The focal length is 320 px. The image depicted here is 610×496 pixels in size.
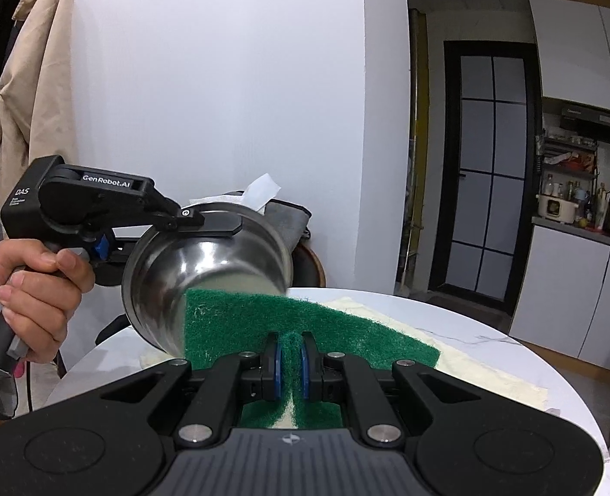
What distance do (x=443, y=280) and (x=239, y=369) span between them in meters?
2.45

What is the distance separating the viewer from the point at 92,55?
21.59 inches

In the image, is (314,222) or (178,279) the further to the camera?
(314,222)

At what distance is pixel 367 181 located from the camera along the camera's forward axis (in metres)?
0.69

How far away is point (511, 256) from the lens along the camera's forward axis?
1.89 m

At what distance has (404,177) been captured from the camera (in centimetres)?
83.6

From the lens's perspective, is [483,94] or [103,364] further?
[483,94]

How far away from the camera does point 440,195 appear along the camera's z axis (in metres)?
2.12

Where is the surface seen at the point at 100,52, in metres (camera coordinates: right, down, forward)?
(-0.494, -0.493, 0.558)

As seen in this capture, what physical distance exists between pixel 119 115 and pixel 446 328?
832mm

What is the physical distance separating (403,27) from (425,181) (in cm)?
159.4

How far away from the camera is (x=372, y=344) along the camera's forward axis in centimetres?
13.8

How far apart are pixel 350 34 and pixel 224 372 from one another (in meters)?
0.75

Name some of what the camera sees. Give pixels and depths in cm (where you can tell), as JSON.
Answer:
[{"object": "round white table", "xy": [511, 360], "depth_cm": 31.7}, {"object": "steel bowl", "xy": [226, 273], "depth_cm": 21.5}, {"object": "cream cloth", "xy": [468, 360], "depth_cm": 32.0}, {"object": "shelf", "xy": [570, 171]}]

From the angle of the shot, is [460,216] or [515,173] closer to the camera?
[515,173]

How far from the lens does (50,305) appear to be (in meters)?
0.16

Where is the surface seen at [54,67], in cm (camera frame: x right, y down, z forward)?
(-43.9, -33.3, 36.9)

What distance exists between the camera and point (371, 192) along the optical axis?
0.72 m
